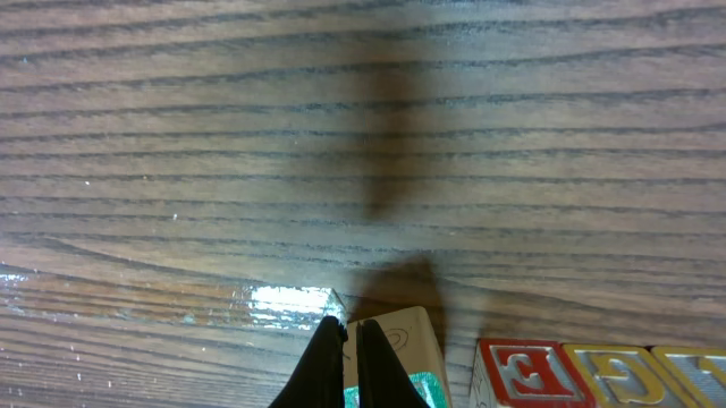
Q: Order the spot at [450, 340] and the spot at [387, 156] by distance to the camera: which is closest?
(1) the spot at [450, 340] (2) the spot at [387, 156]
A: (2)
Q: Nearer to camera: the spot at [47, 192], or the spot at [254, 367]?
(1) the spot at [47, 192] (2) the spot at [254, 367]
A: (1)
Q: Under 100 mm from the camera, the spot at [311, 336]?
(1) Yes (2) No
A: (2)
